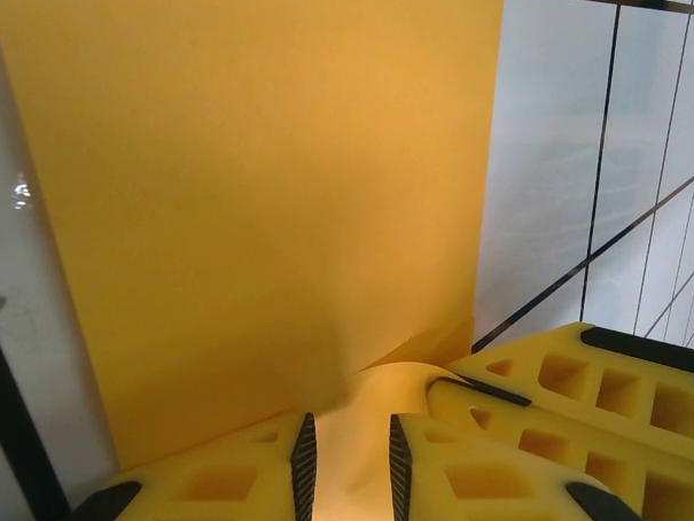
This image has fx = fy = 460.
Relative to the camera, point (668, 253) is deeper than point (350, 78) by 22.7 cm.
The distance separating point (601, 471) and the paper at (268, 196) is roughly 9.2 cm.
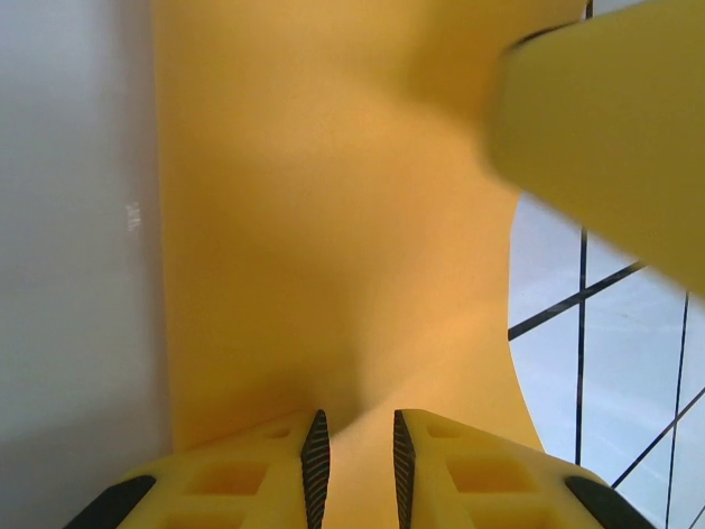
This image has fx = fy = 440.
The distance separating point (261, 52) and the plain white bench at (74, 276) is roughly 4.6 cm.
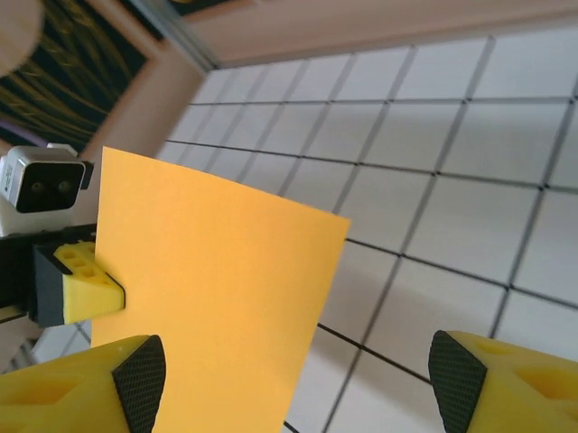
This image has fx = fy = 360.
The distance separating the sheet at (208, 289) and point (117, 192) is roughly 10.0 cm.
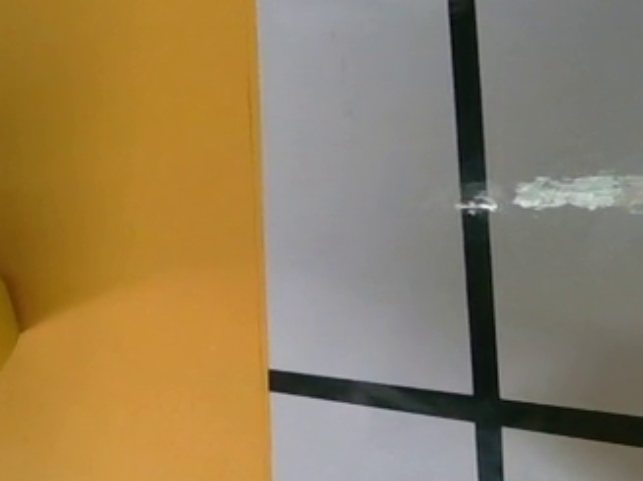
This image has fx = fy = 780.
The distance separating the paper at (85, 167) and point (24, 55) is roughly 2.7 cm.
